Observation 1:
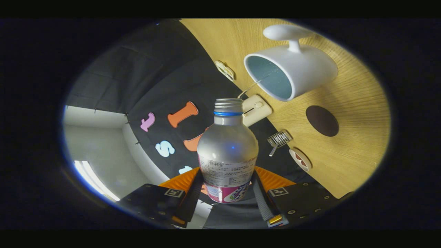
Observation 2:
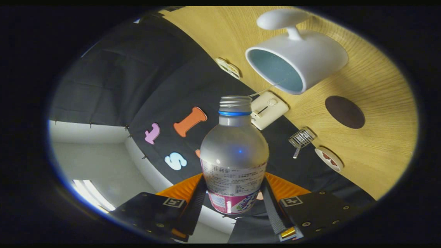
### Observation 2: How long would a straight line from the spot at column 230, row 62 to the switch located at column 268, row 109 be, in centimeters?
The distance separating the spot at column 230, row 62 and the switch located at column 268, row 109 is roughly 29.2cm.

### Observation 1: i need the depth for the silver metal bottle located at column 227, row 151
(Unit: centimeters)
The camera sees the silver metal bottle located at column 227, row 151 at a depth of 9.5cm.

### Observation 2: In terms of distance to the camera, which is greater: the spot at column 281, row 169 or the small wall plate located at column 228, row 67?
Looking at the spot at column 281, row 169 and the small wall plate located at column 228, row 67, the one further back is the spot at column 281, row 169.

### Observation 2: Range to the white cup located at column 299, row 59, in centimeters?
The camera depth at the white cup located at column 299, row 59 is 8.1cm.

